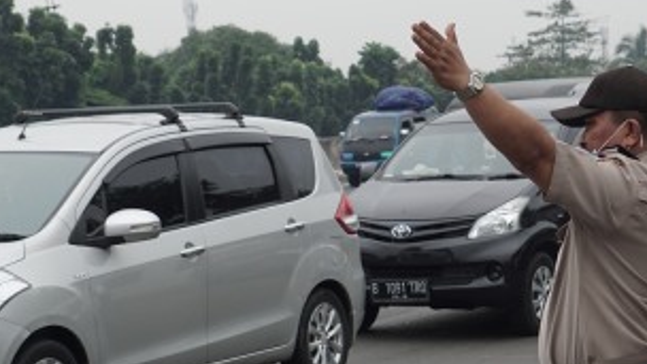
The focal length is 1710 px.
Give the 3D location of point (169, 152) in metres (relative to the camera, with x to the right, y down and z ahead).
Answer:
(-0.90, -0.17, 9.99)

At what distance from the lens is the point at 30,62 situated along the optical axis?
184 feet

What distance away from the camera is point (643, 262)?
4346 mm

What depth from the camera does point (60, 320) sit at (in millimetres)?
8666

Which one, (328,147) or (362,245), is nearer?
(362,245)

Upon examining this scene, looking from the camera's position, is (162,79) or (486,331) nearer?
(486,331)

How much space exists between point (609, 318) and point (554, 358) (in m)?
0.19

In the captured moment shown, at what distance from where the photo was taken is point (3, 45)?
55.9 metres

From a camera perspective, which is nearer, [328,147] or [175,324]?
[175,324]

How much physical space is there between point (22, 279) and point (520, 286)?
5293 mm

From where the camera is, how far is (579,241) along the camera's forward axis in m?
4.37

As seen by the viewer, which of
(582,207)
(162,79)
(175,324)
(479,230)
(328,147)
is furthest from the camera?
(162,79)

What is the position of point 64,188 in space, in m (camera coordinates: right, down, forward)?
(-1.40, 0.03, 9.25)

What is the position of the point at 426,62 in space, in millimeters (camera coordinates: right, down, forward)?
(253, -292, 4184)

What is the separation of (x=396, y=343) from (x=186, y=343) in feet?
12.4

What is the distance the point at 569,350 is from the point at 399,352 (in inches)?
328

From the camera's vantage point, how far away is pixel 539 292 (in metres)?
13.2

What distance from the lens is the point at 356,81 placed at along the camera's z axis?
77.2 metres

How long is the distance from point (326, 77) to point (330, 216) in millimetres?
68153

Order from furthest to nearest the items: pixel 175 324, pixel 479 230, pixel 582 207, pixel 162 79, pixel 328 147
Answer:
pixel 162 79 → pixel 328 147 → pixel 479 230 → pixel 175 324 → pixel 582 207

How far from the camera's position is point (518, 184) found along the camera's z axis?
43.7 ft

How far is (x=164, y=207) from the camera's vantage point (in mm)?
9801

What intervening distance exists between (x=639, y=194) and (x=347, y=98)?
72.7 m
